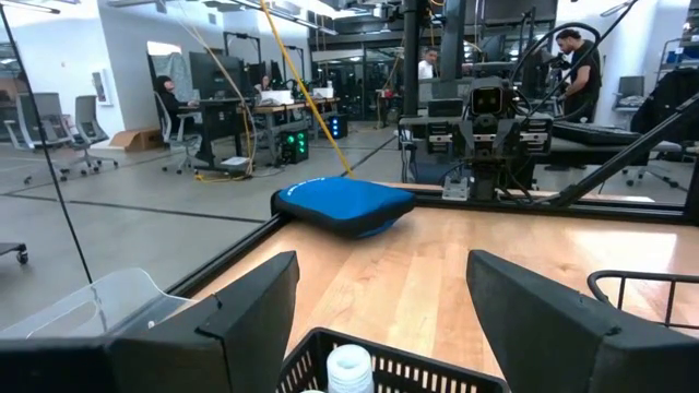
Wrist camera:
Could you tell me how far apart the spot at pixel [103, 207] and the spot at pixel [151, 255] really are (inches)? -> 59.2 inches
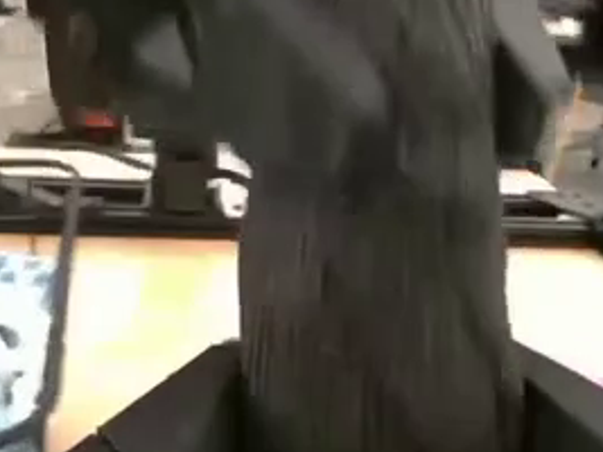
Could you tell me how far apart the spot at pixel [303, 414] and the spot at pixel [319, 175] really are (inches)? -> 1.1 inches
